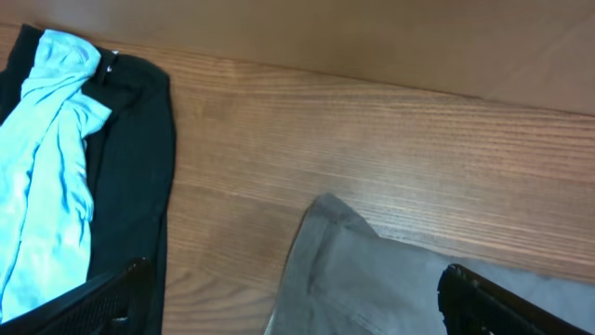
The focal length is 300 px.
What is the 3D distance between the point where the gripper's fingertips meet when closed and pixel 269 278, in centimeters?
23.5

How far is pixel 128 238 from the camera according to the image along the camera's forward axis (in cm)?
32.2

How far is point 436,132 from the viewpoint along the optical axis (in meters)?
0.34

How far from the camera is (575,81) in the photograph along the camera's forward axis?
0.27 m

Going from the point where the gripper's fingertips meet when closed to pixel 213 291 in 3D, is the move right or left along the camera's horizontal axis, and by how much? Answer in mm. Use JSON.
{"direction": "left", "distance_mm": 88}

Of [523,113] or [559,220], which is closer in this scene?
[559,220]

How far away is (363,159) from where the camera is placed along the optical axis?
33.6 centimetres

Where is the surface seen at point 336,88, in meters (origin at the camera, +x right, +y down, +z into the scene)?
(0.045, -0.095, 0.359)

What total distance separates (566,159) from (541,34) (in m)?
0.16

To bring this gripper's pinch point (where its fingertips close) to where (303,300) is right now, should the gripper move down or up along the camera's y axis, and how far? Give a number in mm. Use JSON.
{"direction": "down", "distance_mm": 100}

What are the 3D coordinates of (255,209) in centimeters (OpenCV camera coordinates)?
(-4.8, 4.5, 33.3)

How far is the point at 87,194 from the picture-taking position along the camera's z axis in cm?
33.0

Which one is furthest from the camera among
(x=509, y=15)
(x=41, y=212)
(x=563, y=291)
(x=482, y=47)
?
(x=41, y=212)

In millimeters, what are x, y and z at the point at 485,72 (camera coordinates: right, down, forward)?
(179, -92, 287)

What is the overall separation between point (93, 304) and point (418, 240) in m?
0.30

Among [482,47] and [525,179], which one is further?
[525,179]

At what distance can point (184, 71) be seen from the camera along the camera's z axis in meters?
0.38

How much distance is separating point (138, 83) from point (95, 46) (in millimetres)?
91

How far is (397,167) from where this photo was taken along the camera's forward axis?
33.1 cm

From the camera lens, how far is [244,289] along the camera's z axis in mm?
313

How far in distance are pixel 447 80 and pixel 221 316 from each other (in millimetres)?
339

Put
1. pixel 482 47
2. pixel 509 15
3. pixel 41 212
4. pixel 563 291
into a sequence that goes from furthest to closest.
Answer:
pixel 41 212
pixel 563 291
pixel 482 47
pixel 509 15

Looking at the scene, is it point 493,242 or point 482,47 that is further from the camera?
point 493,242

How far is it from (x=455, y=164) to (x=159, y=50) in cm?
38.3

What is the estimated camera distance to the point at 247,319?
306 mm

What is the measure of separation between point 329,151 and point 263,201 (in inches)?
3.65

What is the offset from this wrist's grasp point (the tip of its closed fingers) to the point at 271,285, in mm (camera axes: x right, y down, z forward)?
(-28, 87, 217)
